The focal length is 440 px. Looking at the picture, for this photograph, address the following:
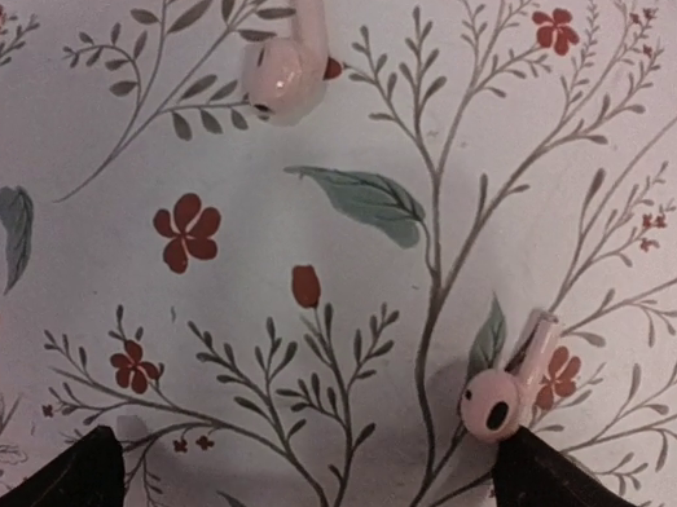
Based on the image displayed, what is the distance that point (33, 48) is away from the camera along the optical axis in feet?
0.295

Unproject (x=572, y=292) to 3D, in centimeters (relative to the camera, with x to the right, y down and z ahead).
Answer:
(5.8, 1.0, 9.8)

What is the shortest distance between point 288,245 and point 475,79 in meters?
0.058

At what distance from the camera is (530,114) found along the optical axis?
9.5 centimetres

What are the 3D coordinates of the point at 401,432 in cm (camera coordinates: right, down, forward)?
(1.5, 4.3, 9.9)

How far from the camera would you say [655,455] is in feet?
0.336

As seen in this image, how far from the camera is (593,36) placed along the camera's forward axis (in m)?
0.095

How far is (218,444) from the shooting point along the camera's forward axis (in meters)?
0.098

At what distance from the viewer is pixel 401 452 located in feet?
0.325

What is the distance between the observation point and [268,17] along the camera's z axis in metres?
0.092

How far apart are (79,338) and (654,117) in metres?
0.162

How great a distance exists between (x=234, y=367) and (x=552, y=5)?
12.1cm

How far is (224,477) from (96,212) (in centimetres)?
7.2

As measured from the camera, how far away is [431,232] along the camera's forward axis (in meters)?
0.096

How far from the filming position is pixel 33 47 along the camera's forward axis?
0.090 meters

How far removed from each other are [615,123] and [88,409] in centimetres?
15.4

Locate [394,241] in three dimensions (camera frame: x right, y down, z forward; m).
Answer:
(0.012, -0.003, 0.096)

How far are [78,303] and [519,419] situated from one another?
11.1cm
